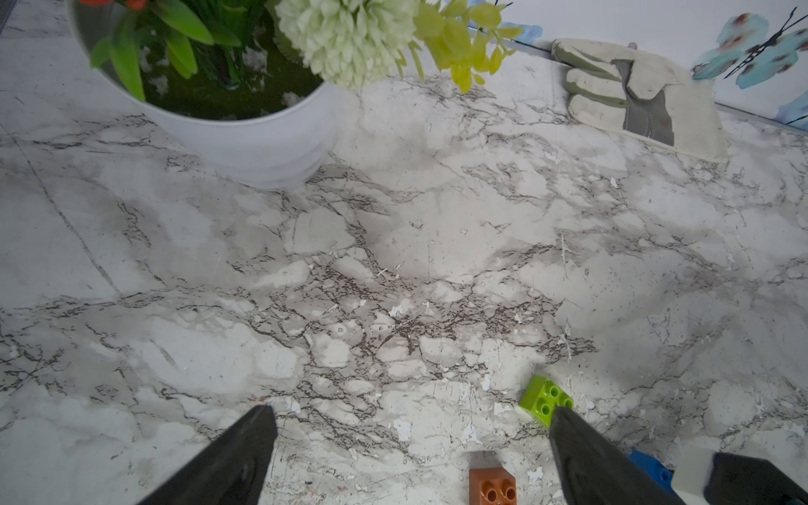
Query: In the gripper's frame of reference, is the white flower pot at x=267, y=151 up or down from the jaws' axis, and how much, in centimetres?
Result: 6.5 centimetres up
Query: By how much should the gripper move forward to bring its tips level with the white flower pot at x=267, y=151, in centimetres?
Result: approx. 10.9 centimetres
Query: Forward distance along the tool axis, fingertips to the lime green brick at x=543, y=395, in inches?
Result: approx. 4.1 inches
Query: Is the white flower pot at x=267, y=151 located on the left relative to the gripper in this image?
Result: yes
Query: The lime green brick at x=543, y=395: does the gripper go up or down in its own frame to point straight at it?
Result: down
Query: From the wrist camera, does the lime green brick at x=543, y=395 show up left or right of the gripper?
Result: right
